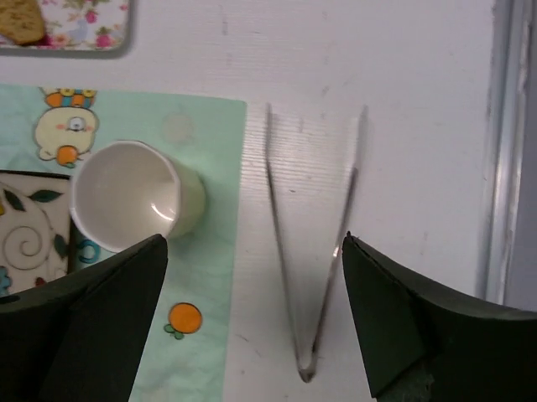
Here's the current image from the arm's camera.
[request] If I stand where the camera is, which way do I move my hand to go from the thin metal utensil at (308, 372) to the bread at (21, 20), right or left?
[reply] Left
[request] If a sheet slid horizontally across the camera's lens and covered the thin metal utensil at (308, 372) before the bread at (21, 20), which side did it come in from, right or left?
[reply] Right
